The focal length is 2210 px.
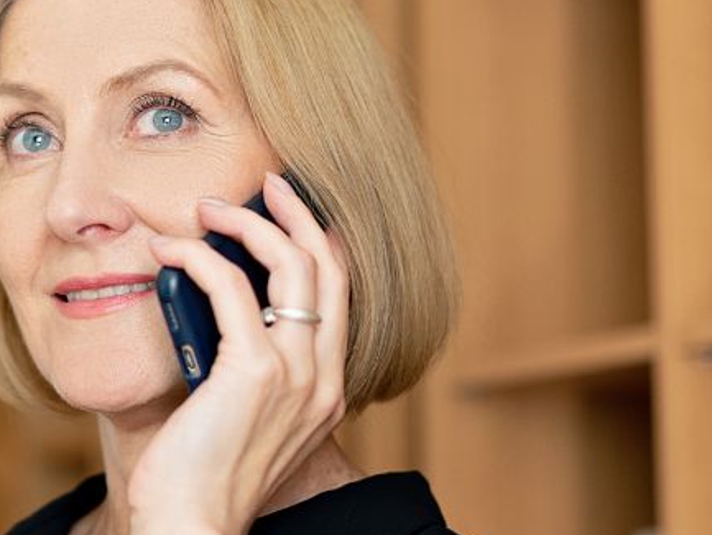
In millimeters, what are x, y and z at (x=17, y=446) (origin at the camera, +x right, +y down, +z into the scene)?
(-619, 328, 4016)

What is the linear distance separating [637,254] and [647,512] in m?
0.31

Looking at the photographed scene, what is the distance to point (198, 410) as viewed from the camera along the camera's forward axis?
129cm

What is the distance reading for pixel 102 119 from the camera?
1428mm

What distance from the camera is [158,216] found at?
1.41 metres

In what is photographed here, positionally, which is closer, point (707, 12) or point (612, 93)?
point (707, 12)

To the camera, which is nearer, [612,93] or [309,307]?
[309,307]

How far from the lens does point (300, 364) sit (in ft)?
4.38

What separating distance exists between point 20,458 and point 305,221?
2704 millimetres

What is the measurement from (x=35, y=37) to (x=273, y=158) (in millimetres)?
195

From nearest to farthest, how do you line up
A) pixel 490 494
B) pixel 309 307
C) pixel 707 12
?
pixel 309 307 → pixel 707 12 → pixel 490 494

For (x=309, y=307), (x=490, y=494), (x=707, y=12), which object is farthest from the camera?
(x=490, y=494)

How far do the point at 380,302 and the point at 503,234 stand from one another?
1135 millimetres

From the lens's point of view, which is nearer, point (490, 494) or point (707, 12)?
point (707, 12)

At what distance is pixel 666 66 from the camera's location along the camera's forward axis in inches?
83.2

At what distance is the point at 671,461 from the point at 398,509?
0.69m

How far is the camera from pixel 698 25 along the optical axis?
211 cm

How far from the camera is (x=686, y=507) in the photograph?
205 centimetres

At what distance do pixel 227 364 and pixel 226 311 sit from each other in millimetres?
32

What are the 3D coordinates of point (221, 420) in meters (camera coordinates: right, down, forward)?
(-0.08, 0.09, 1.29)

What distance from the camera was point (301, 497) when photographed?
147 centimetres

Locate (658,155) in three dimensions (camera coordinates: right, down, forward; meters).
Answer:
(0.29, -0.11, 2.11)

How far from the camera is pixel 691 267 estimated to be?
2080mm
